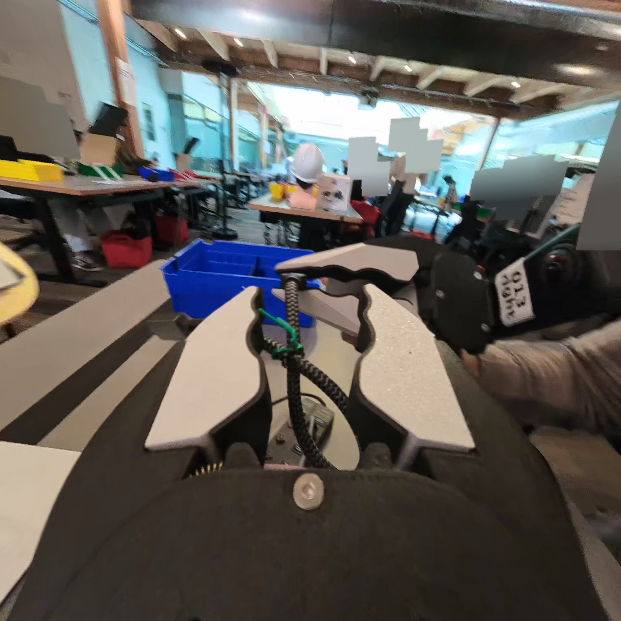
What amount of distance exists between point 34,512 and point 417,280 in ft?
1.20

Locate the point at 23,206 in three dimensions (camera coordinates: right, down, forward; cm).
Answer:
(-224.5, -81.4, 204.0)

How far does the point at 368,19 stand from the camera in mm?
3105

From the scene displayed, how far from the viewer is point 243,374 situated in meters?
0.08

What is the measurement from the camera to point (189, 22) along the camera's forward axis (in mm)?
3244

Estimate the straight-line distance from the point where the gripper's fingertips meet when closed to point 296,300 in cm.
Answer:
1.2

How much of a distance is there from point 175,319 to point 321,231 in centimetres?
258.5

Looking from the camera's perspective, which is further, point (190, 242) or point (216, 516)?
point (190, 242)

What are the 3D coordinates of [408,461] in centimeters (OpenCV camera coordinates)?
(2.4, 3.7, 6.3)

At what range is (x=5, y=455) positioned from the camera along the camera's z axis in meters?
0.25

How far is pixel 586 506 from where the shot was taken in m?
1.02

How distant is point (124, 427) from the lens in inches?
2.51

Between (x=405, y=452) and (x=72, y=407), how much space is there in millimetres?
402

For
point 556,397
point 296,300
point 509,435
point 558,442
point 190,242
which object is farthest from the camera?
point 190,242

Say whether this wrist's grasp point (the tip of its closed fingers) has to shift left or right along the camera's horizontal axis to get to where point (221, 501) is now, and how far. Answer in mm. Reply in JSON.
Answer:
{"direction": "left", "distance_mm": 17}

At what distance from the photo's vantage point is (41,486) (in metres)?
0.23

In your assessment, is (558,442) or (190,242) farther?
(190,242)

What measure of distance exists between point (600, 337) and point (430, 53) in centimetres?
451.5

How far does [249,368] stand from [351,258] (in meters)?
0.12

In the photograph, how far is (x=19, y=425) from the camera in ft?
0.93

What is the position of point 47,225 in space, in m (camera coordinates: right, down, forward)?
(-1.866, -0.601, 1.850)

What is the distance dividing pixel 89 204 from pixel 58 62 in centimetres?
536.8

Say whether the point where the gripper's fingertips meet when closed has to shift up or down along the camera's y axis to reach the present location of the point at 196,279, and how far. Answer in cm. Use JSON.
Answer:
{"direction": "up", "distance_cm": 4.4}

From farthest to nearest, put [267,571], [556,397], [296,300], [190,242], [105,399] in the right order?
[190,242]
[105,399]
[556,397]
[296,300]
[267,571]

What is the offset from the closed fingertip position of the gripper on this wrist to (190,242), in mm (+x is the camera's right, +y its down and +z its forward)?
(-1573, -887, 3275)

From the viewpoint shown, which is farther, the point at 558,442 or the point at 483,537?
the point at 558,442

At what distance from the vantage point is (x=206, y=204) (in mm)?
4535
